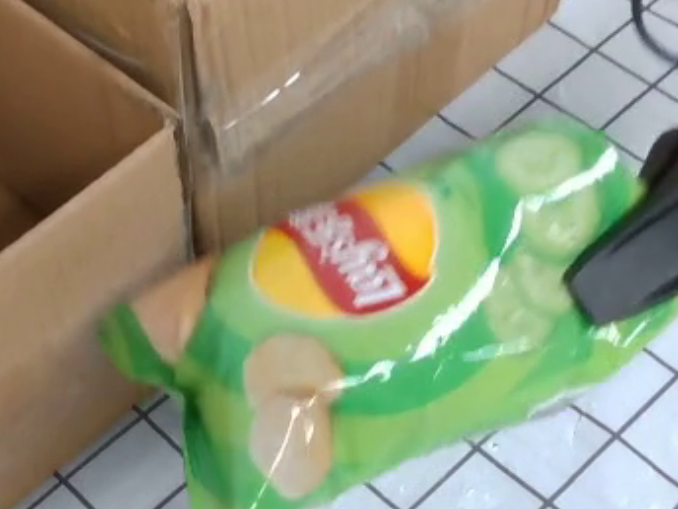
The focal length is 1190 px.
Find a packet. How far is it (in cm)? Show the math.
Position in the image: (397, 322)
Edges: (184, 412), (598, 236)
Size in the image = √((598 − 184)² + (412 − 236)²) = 450 px
Real size ≈ 15.5 cm
Distance = focal length × real size / size in the image = 1190 × 15.5 / 450 = 41.0 cm
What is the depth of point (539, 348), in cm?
40.8
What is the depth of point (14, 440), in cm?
49.2
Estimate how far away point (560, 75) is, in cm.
67.0
